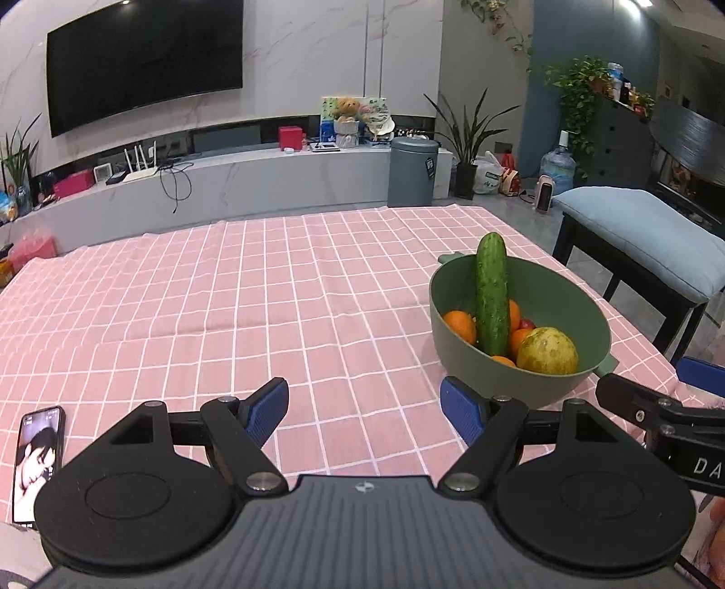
The spot at pixel (356, 301) sits 0.43 m from the camera.
The spot at pixel (524, 46) sits 1.69 m from the camera.
The spot at pixel (251, 174) sits 1.59 m from the camera.
The spot at pixel (584, 93) sits 1.79 m from the camera.
The spot at pixel (351, 415) sits 0.29 m from the camera.
The spot at pixel (243, 397) sits 0.30 m from the camera.
